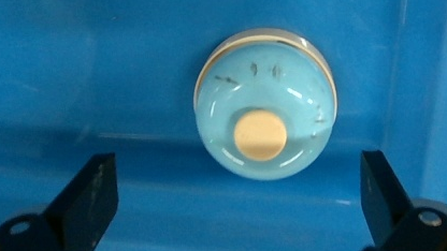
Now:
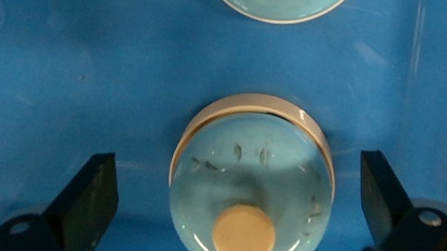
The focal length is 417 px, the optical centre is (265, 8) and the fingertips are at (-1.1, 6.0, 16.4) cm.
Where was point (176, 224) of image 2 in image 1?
[202, 133]
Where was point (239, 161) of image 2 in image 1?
[255, 76]
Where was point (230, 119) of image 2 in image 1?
[245, 46]
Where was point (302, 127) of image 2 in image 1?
[307, 52]
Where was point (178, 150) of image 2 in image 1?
[202, 75]
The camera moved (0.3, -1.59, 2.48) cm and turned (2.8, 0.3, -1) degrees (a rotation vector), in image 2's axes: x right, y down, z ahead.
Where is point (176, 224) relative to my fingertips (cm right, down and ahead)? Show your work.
Same point in image 1: (202, 133)
Lens distortion: small
Corrected for the turn = (202, 133) rotated by (-2.8, -0.3, 1) degrees = (196, 155)
Disparity in y = 155 − 224 = -69 px
Pixels from centre = 155 − 8 = 147 px
Depth = (focal length × move down − pixels from centre × move ahead) ÷ disparity = (417 × (-1.59) − 147 × 2.48) ÷ (-69) = (-663.03 − 364.56) ÷ (-69) = -1027.59 ÷ (-69) = 14.9 cm
Right of the camera = (x − centre x) × depth ÷ focal length = (176 − 265) × 14.9 ÷ 417 = -3.2 cm
Down from the camera = (y − centre y) × depth ÷ focal length = (224 − 8) × 14.9 ÷ 417 = 7.7 cm
From the fingertips = (right, down, depth) − fingertips = (-3.2, 7.7, 14.9) − (-1.1, 6.0, 16.4) = (-2.1, 1.7, -1.5) cm
Between the fingers? maybe
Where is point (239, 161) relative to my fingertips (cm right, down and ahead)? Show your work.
Same point in image 1: (255, 76)
Lens distortion: small
Corrected for the turn = (255, 76) rotated by (-2.8, -0.3, 1) degrees = (251, 97)
Disparity in y = 97 − 161 = -64 px
Pixels from centre = 97 − 8 = 89 px
Depth = (focal length × move down − pixels from centre × move ahead) ÷ disparity = (417 × (-1.59) − 89 × 2.48) ÷ (-64) = (-663.03 − 220.72) ÷ (-64) = -883.75 ÷ (-64) = 13.8 cm
Right of the camera = (x − centre x) × depth ÷ focal length = (239 − 265) × 13.8 ÷ 417 = -0.9 cm
Down from the camera = (y − centre y) × depth ÷ focal length = (161 − 8) × 13.8 ÷ 417 = 5.1 cm
From the fingertips = (right, down, depth) − fingertips = (-0.9, 5.1, 13.8) − (-1.1, 6.0, 16.4) = (0.2, -0.9, -2.6) cm
Between the fingers? maybe
